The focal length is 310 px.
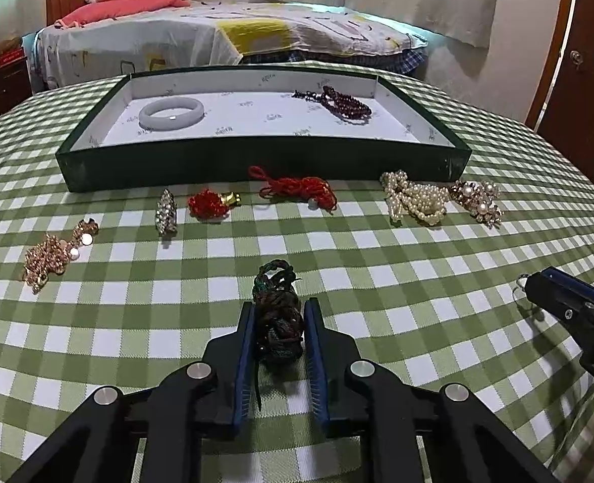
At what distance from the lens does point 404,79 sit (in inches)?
23.53

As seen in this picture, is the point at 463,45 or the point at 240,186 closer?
the point at 240,186

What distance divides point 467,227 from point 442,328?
0.328 feet

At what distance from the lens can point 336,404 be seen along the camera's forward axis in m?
0.071

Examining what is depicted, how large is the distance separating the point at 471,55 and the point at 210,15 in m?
1.440

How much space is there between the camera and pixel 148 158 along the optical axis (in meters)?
0.182

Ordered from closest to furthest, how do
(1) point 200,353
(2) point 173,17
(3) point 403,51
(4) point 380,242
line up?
1. (1) point 200,353
2. (4) point 380,242
3. (2) point 173,17
4. (3) point 403,51

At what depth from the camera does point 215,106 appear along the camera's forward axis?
308 millimetres

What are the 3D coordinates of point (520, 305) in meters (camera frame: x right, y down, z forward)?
(0.145, 0.042, 0.160)

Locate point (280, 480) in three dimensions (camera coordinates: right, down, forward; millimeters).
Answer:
(-5, 87, 89)

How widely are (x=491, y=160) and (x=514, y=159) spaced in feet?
0.224

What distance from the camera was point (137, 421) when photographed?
0.202ft

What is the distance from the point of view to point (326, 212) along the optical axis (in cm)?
20.0

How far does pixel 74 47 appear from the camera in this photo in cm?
87.3

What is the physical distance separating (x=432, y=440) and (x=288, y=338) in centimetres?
6.4

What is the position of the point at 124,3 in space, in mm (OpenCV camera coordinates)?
(-1126, -1585, 1353)

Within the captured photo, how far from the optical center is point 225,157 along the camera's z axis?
19.5cm

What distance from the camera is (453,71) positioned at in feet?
4.644

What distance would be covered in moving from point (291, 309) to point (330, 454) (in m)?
0.061

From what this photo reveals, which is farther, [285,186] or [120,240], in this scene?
[285,186]

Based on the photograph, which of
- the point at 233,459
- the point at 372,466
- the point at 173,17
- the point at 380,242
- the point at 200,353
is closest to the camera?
the point at 372,466

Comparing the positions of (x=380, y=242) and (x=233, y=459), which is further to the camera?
(x=380, y=242)

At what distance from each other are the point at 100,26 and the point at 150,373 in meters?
1.259
